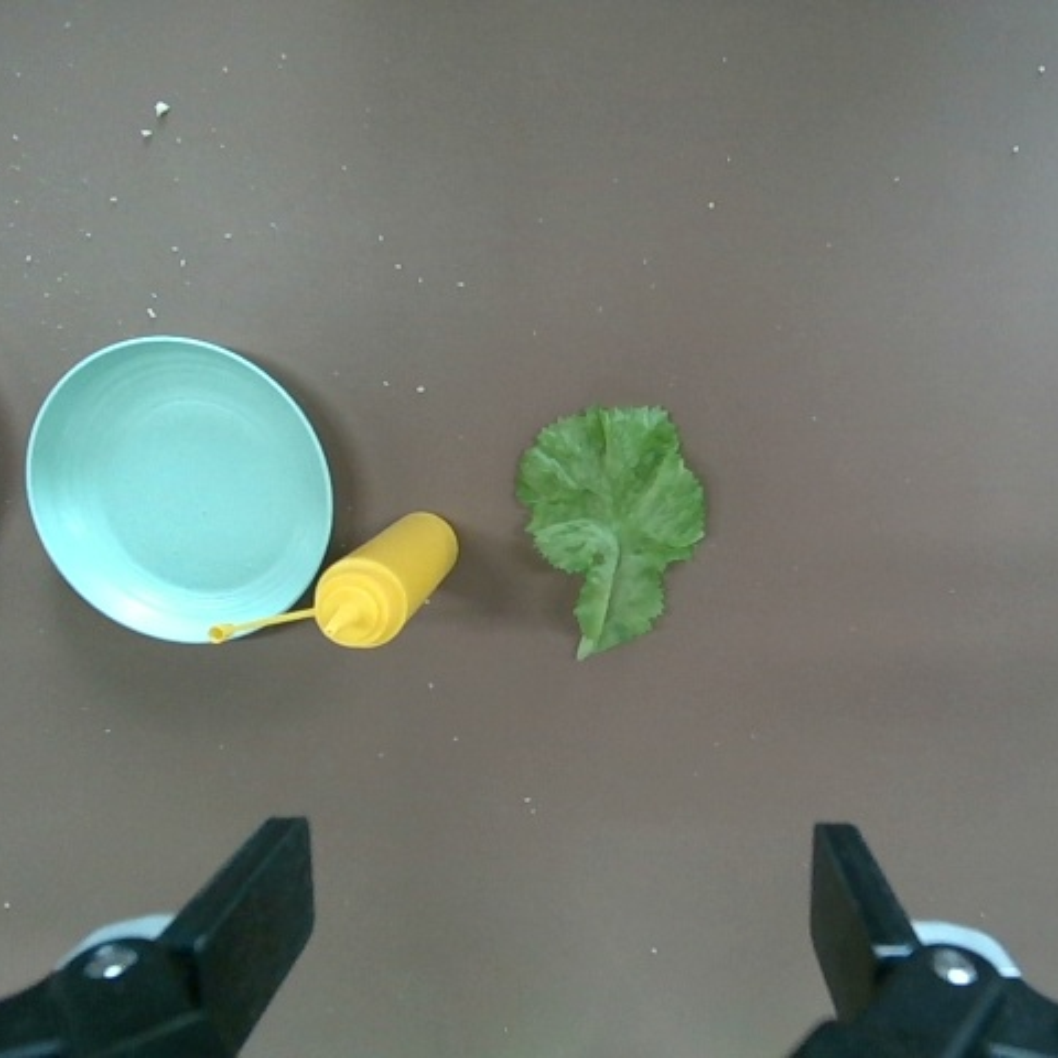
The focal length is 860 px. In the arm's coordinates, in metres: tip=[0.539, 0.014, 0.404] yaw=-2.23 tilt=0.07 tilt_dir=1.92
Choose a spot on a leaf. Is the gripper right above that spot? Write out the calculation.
Leaf: at (609, 490)
Spot straight below the gripper: (626, 520)
Offset right in the picture ≈ -0.010 m
Offset up in the picture ≈ 0.020 m
Picture right, in the arm's axes = (cos(yaw), sin(yaw)) = (cos(-2.23), sin(-2.23)) = (-0.612, -0.790)
Picture up, in the arm's axes = (-sin(yaw), cos(yaw)) = (0.790, -0.612)
Move = offset right * picture right + offset up * picture up = -0.010 * (-0.612, -0.790) + 0.020 * (0.790, -0.612) = (0.022, -0.004) m
Target = tip + move = (0.539, 0.014) + (0.022, -0.004) = (0.561, 0.010) m
Length of the move = sqrt(0.022^2 + (-0.004)^2) = 0.022 m
Lined up (within 0.02 m)? 0.022 >= 0.02, so no
